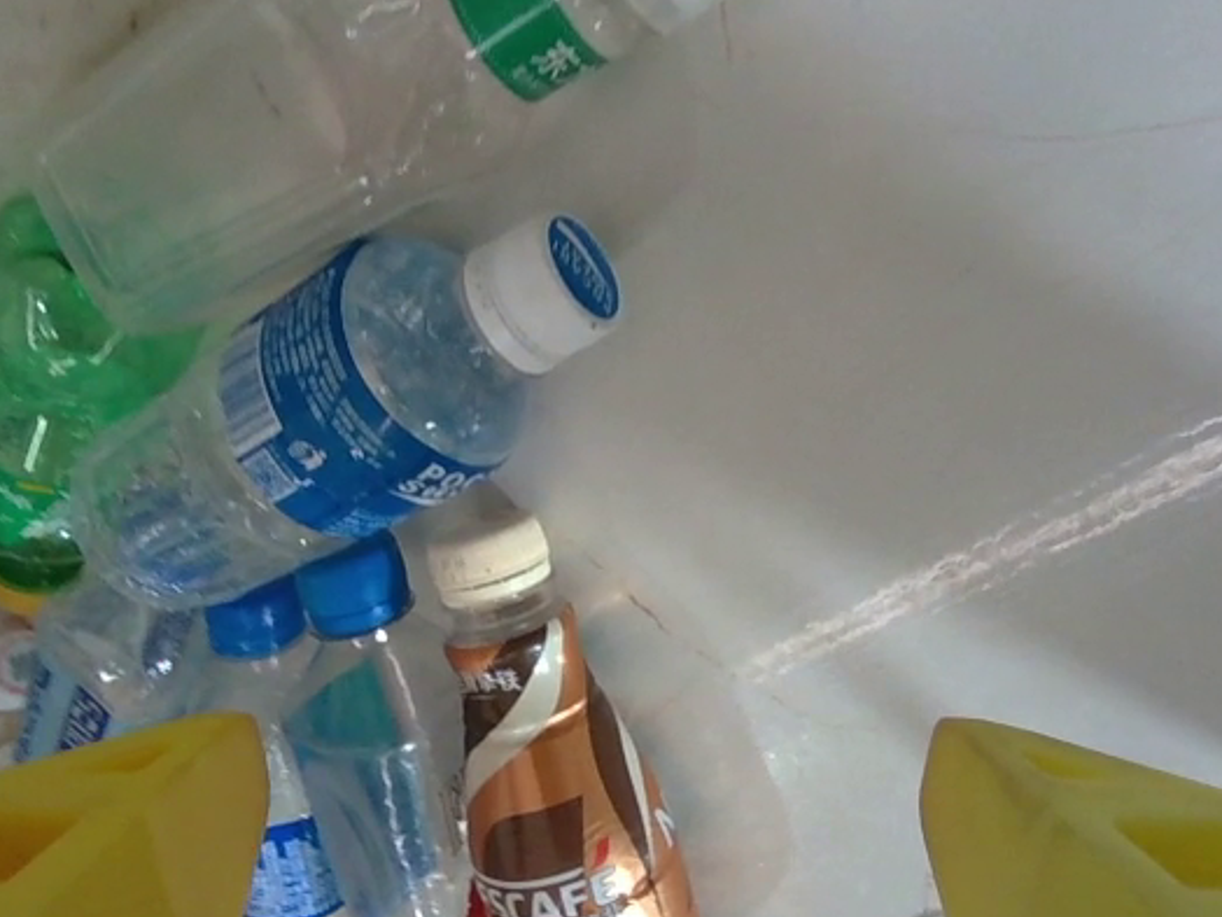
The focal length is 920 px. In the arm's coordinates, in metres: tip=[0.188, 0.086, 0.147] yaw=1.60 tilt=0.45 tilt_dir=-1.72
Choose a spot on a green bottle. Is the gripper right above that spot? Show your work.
Green bottle: pixel (57, 374)
Spot straight below the gripper: (856, 377)
Error right in the picture ≈ -0.204 m
Error up in the picture ≈ -0.013 m
Picture right, in the arm's axes = (cos(yaw), sin(yaw)) = (cos(1.60), sin(1.60)) = (-0.029, 1.000)
Picture up, in the arm's axes = (-sin(yaw), cos(yaw)) = (-1.000, -0.029)
Move = error right × picture right + error up × picture up = -0.204 × (-0.029, 1.000) + (-0.013) × (-1.000, -0.029) = (0.019, -0.204) m
New position = tip + move = (0.188, 0.086) + (0.019, -0.204) = (0.207, -0.118) m
Distance to move = √(0.019² + (-0.204)²) = 0.205 m
Lined up (within 0.02 m)? 0.205 ≥ 0.02, so no
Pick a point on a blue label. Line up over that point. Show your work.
Blue label: pixel (311, 432)
Spot straight below the gripper: (856, 377)
Error right in the picture ≈ -0.104 m
Error up in the picture ≈ -0.009 m
Picture right, in the arm's axes = (cos(yaw), sin(yaw)) = (cos(1.60), sin(1.60)) = (-0.029, 1.000)
Picture up, in the arm's axes = (-sin(yaw), cos(yaw)) = (-1.000, -0.029)
Move = error right × picture right + error up × picture up = -0.104 × (-0.029, 1.000) + (-0.009) × (-1.000, -0.029) = (0.012, -0.104) m
New position = tip + move = (0.188, 0.086) + (0.012, -0.104) = (0.200, -0.018) m
Distance to move = √(0.012² + (-0.104)²) = 0.105 m
Lined up before moving (within 0.02 m)? 0.105 ≥ 0.02, so no
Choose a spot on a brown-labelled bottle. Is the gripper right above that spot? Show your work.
Brown-labelled bottle: pixel (579, 866)
Spot straight below the gripper: (856, 377)
Error right in the picture ≈ -0.048 m
Error up in the picture ≈ -0.126 m
Picture right, in the arm's axes = (cos(yaw), sin(yaw)) = (cos(1.60), sin(1.60)) = (-0.029, 1.000)
Picture up, in the arm's axes = (-sin(yaw), cos(yaw)) = (-1.000, -0.029)
Move = error right × picture right + error up × picture up = -0.048 × (-0.029, 1.000) + (-0.126) × (-1.000, -0.029) = (0.127, -0.044) m
New position = tip + move = (0.188, 0.086) + (0.127, -0.044) = (0.315, 0.042) m
Distance to move = √(0.127² + (-0.044)²) = 0.134 m
Lined up (within 0.02 m)? 0.134 ≥ 0.02, so no
